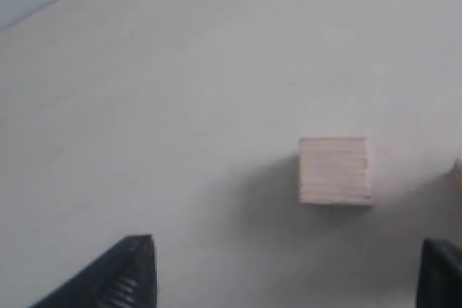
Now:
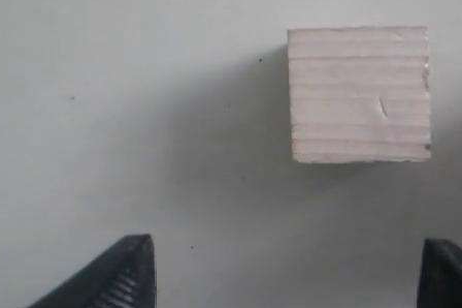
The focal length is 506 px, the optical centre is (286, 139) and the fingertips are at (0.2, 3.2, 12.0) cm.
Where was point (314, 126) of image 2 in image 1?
[311, 184]
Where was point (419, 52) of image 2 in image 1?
[362, 150]
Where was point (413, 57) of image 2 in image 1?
[359, 152]
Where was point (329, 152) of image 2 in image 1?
[318, 198]
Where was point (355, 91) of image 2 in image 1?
[332, 168]
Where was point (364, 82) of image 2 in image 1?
[336, 163]
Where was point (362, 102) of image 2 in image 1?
[335, 173]
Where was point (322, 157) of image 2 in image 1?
[314, 200]
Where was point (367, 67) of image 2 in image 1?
[338, 156]
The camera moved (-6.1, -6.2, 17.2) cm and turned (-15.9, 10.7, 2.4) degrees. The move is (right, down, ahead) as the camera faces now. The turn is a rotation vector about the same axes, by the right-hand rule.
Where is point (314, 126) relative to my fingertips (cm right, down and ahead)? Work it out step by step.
Match in image 1: (311, 184)
Lens distortion: small
Corrected for the turn = (311, 184) rotated by (15.9, -10.7, -2.4) degrees = (214, 43)
Parallax in x = 214 - 314 = -100 px
Pixels from centre = 214 - 286 = -72 px
Depth = (focal length · move right - pixels from centre · move ahead) / parallax = (506 · (-6.1) - (-72) · 17.2) / (-100) = (-3086.6 - (-1238.4)) / (-100) = -1848.2 / (-100) = 18.5 cm
Right of the camera = (x - centre x) · depth / focal length = (314 - 286) · 18.5 / 506 = 1.0 cm
Down from the camera = (y - centre y) · depth / focal length = (126 - 139) · 18.5 / 506 = -0.5 cm
From the fingertips = (right, down, depth) - fingertips = (1.0, -0.5, 18.5) - (0.2, 3.2, 12.0) = (0.8, -3.7, 6.5) cm
Is that point where the fingertips would close? no
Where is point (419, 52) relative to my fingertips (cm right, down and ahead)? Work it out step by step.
Match in image 1: (362, 150)
Lens distortion: small
Corrected for the turn = (362, 150) rotated by (15.9, -10.7, -2.4) degrees = (265, 6)
Parallax in x = 265 - 419 = -154 px
Pixels from centre = 265 - 286 = -21 px
Depth = (focal length · move right - pixels from centre · move ahead) / parallax = (506 · (-6.1) - (-21) · 17.2) / (-154) = (-3086.6 - (-361.2)) / (-154) = -2725.4 / (-154) = 17.7 cm
Right of the camera = (x - centre x) · depth / focal length = (419 - 286) · 17.7 / 506 = 4.7 cm
Down from the camera = (y - centre y) · depth / focal length = (52 - 139) · 17.7 / 506 = -3.0 cm
From the fingertips = (right, down, depth) - fingertips = (4.7, -3.0, 17.7) - (0.2, 3.2, 12.0) = (4.5, -6.2, 5.7) cm
Is that point where the fingertips would close? no
